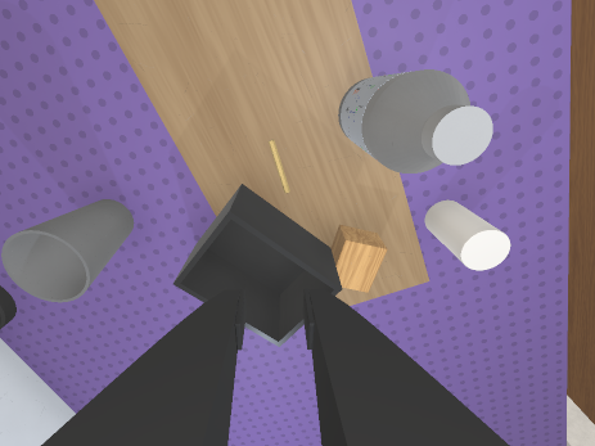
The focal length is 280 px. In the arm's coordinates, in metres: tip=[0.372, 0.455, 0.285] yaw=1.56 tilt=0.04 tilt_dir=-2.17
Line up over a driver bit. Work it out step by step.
Driver bit: pixel (279, 166)
Going straight down, the gripper lands at: (282, 158)
Gap right in the picture ≈ -0.003 m
Gap up in the picture ≈ -0.008 m
Picture right, in the arm's axes = (cos(yaw), sin(yaw)) = (cos(1.56), sin(1.56)) = (0.011, 1.000)
Picture up, in the arm's axes = (-sin(yaw), cos(yaw)) = (-1.000, 0.011)
Move = gap right × picture right + gap up × picture up = -0.003 × (0.011, 1.000) + (-0.008) × (-1.000, 0.011) = (0.008, -0.003) m
Goal = tip + move = (0.372, 0.455) + (0.008, -0.003) = (0.380, 0.452) m
Distance to move = √(0.008² + (-0.003)²) = 0.009 m
Already lined up (within 0.02 m)? 0.009 < 0.02, so yes
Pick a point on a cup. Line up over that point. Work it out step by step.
Cup: pixel (55, 261)
Going straight down, the gripper lands at: (282, 158)
Gap right in the picture ≈ -0.244 m
Gap up in the picture ≈ -0.101 m
Picture right, in the arm's axes = (cos(yaw), sin(yaw)) = (cos(1.56), sin(1.56)) = (0.011, 1.000)
Picture up, in the arm's axes = (-sin(yaw), cos(yaw)) = (-1.000, 0.011)
Move = gap right × picture right + gap up × picture up = -0.244 × (0.011, 1.000) + (-0.101) × (-1.000, 0.011) = (0.098, -0.245) m
Goal = tip + move = (0.372, 0.455) + (0.098, -0.245) = (0.470, 0.210) m
Distance to move = √(0.098² + (-0.245)²) = 0.264 m
Already lined up (within 0.02 m)? 0.264 ≥ 0.02, so no
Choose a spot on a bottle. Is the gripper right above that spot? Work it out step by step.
Bottle: pixel (409, 122)
Going straight down, the gripper lands at: (282, 158)
Gap right in the picture ≈ 0.077 m
Gap up in the picture ≈ 0.054 m
Picture right, in the arm's axes = (cos(yaw), sin(yaw)) = (cos(1.56), sin(1.56)) = (0.011, 1.000)
Picture up, in the arm's axes = (-sin(yaw), cos(yaw)) = (-1.000, 0.011)
Move = gap right × picture right + gap up × picture up = 0.077 × (0.011, 1.000) + 0.054 × (-1.000, 0.011) = (-0.053, 0.078) m
Goal = tip + move = (0.372, 0.455) + (-0.053, 0.078) = (0.319, 0.533) m
Distance to move = √((-0.053)² + 0.078²) = 0.094 m
Lined up (within 0.02 m)? 0.094 ≥ 0.02, so no
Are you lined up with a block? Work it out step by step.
Block: pixel (357, 257)
Going straight down, the gripper lands at: (282, 158)
Gap right in the picture ≈ 0.089 m
Gap up in the picture ≈ -0.106 m
Picture right, in the arm's axes = (cos(yaw), sin(yaw)) = (cos(1.56), sin(1.56)) = (0.011, 1.000)
Picture up, in the arm's axes = (-sin(yaw), cos(yaw)) = (-1.000, 0.011)
Move = gap right × picture right + gap up × picture up = 0.089 × (0.011, 1.000) + (-0.106) × (-1.000, 0.011) = (0.107, 0.088) m
Goal = tip + move = (0.372, 0.455) + (0.107, 0.088) = (0.479, 0.543) m
Distance to move = √(0.107² + 0.088²) = 0.139 m
Lined up (within 0.02 m)? 0.139 ≥ 0.02, so no
